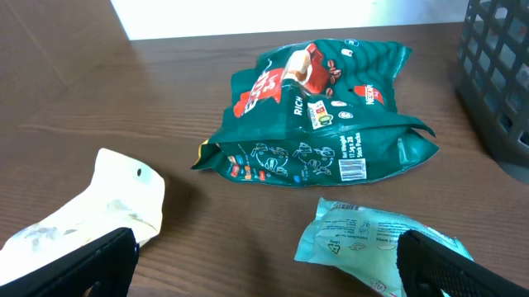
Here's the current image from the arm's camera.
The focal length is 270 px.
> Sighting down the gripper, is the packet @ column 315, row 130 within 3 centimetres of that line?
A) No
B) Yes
A
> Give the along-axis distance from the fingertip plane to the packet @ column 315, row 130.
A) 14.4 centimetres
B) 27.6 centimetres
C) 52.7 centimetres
A
